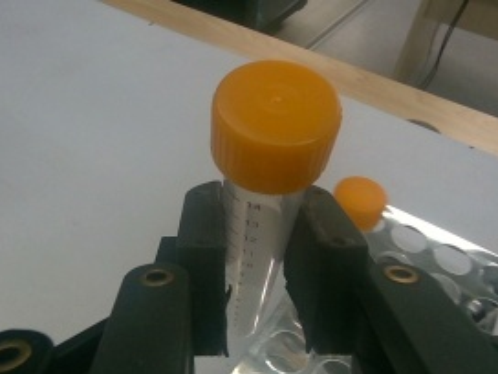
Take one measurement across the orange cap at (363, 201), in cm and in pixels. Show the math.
Actual size ≈ 2.1 cm
Edges: (342, 179), (379, 217)
Apparent size = sqrt((379 - 342)^2 + (217 - 179)^2) = 53 px
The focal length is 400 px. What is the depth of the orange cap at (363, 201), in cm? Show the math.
Depth = focal length * actual size / apparent size = 400 * 2.1 / 53 = 15.8 cm
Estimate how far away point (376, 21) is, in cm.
211.2
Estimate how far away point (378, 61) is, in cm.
183.1
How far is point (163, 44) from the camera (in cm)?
47.6
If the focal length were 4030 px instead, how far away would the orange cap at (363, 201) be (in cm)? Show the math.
Depth = focal length * actual size / apparent size = 4030 * 2.1 / 53 = 159.7 cm
